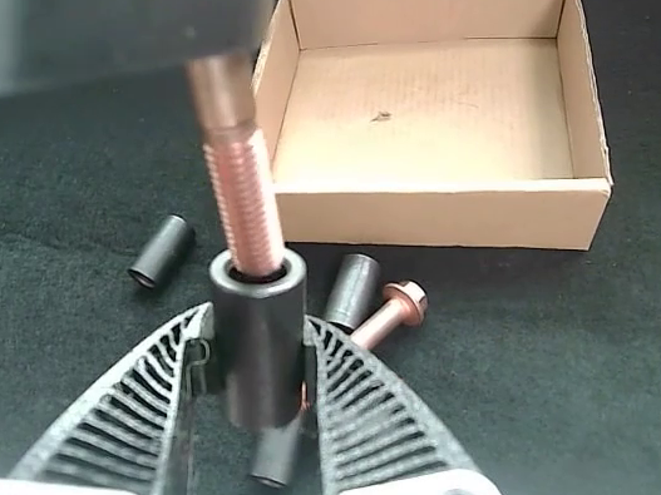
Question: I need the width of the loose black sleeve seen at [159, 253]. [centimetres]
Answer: approximately 2.1 cm

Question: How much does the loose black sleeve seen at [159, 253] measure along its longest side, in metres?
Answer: approximately 0.041 m

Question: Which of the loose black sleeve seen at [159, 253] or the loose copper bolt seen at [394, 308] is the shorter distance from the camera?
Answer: the loose copper bolt

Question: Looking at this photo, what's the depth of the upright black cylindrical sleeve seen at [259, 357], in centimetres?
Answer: approximately 11.6 cm

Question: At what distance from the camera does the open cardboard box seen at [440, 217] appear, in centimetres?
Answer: approximately 25.8 cm

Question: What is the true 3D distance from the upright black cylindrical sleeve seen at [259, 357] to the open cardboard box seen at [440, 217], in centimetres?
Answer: approximately 16.6 cm

